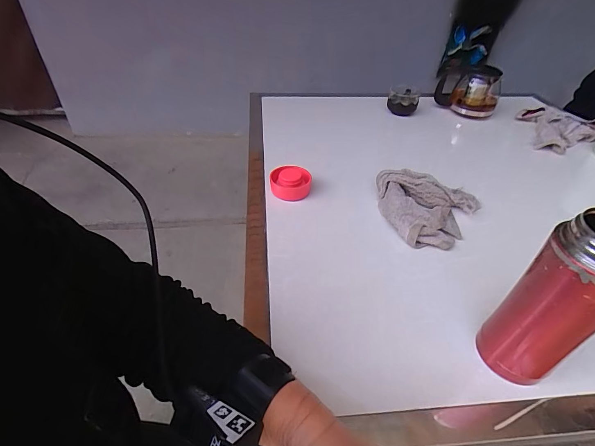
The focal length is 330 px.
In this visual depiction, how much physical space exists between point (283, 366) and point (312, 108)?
91.7 centimetres

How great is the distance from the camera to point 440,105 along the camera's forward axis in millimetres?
893

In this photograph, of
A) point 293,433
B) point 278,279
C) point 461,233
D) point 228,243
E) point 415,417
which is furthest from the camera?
point 228,243

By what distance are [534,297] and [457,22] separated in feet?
5.412

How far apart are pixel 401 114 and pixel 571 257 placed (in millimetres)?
697

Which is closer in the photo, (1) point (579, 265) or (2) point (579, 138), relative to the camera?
(1) point (579, 265)

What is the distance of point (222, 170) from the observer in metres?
1.578

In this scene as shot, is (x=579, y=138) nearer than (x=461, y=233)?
No

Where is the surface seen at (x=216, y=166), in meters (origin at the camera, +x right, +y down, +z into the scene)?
(-0.399, -0.278, 1.605)

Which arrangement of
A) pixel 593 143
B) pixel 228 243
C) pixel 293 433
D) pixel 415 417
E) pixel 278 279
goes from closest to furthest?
pixel 293 433, pixel 415 417, pixel 278 279, pixel 593 143, pixel 228 243

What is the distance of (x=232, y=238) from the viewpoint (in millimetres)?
1267

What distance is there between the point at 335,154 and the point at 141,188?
977mm

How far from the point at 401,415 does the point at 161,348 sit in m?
0.231

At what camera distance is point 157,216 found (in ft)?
4.506

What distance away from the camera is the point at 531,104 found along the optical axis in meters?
0.851

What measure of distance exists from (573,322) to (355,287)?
0.215 m

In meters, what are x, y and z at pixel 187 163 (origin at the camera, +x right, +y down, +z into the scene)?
(-0.561, -0.306, 1.654)

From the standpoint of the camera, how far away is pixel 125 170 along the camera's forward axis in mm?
1548

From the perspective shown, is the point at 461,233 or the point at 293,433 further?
the point at 461,233

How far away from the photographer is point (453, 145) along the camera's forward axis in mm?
947

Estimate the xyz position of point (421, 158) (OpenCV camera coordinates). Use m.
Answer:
(0.389, -0.204, 1.025)

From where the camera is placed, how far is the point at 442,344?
0.372 meters

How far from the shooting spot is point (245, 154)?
5.021ft
